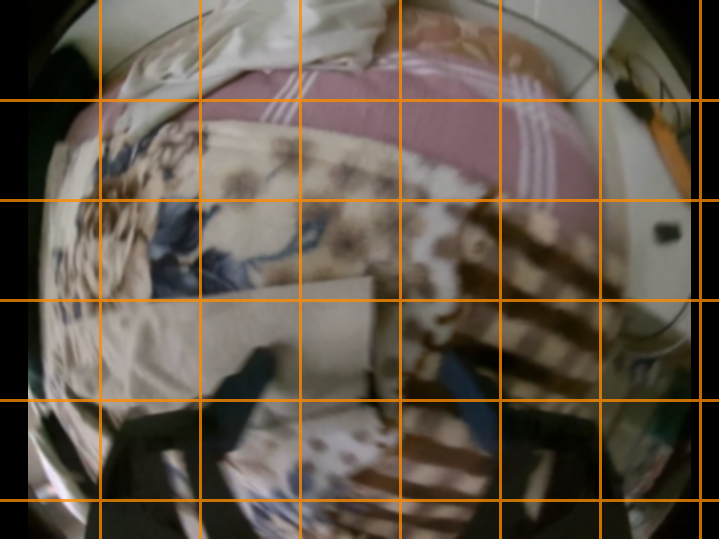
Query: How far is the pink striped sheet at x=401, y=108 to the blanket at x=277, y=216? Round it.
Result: 9 cm
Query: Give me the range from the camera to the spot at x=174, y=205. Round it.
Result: 12 cm
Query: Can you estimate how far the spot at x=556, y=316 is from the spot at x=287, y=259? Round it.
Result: 13 cm
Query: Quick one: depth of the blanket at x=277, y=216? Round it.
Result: 12 cm
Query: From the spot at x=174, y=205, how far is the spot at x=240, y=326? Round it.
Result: 9 cm
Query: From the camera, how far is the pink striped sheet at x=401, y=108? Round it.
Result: 11 cm
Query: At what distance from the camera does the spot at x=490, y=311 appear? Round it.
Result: 10 cm
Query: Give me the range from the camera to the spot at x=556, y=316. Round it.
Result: 10 cm
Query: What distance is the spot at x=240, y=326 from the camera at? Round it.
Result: 12 cm
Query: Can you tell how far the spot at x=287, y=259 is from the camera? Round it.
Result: 12 cm
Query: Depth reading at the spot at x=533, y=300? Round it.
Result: 10 cm
